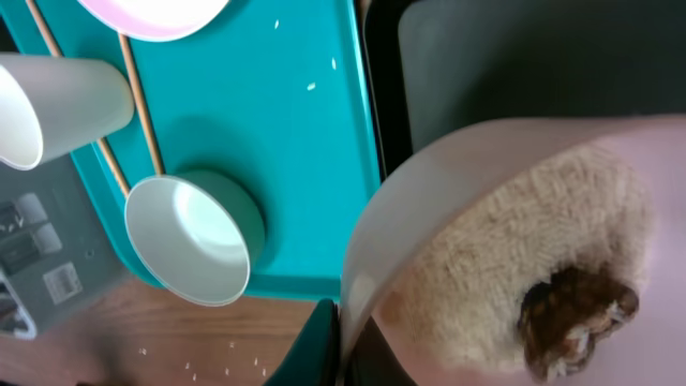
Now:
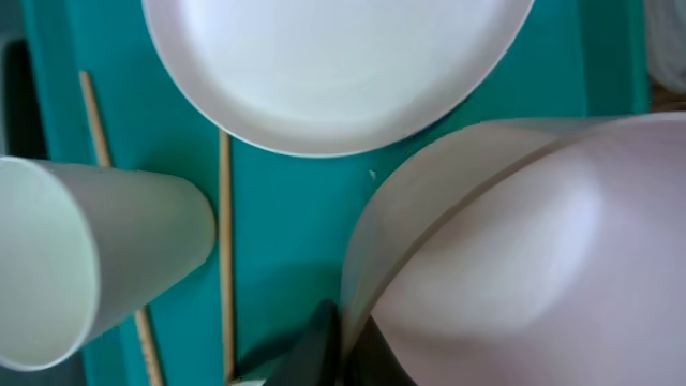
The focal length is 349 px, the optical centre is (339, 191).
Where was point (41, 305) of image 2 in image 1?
[22, 139]
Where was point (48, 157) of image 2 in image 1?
[18, 50]
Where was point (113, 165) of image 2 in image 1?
[62, 55]
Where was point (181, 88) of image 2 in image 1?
out of view
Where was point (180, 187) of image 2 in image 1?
[99, 69]
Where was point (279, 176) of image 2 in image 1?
[162, 58]
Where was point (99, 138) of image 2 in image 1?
[47, 35]
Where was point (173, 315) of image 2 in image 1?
[125, 158]
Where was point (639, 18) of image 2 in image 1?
out of view
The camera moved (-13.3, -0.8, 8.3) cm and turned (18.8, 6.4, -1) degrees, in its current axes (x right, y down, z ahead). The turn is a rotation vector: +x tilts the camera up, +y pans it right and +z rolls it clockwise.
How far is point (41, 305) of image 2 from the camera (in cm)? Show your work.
Same point in image 1: (22, 139)
Lens distortion: small
With the camera's turn undone = (22, 139) rotated by (-18.8, -6.4, 1) degrees = (-58, 249)
Disparity in x = -58 - 41 = -99 px
Pixels from centre = -58 - 339 = -397 px
Depth = (focal length * move right - pixels from centre * move ahead) / disparity = (349 * (-13.3) - (-397) * 8.3) / (-99) = (-4641.7 - (-3295.1)) / (-99) = -1346.6 / (-99) = 13.6 cm
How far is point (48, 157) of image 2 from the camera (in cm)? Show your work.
Same point in image 1: (18, 50)
Lens distortion: small
With the camera's turn undone = (18, 50) rotated by (-18.8, -6.4, 1) degrees = (-29, 157)
Disparity in x = -29 - 48 = -77 px
Pixels from centre = -29 - 339 = -368 px
Depth = (focal length * move right - pixels from centre * move ahead) / disparity = (349 * (-13.3) - (-368) * 8.3) / (-77) = (-4641.7 - (-3054.4)) / (-77) = -1587.3 / (-77) = 20.6 cm
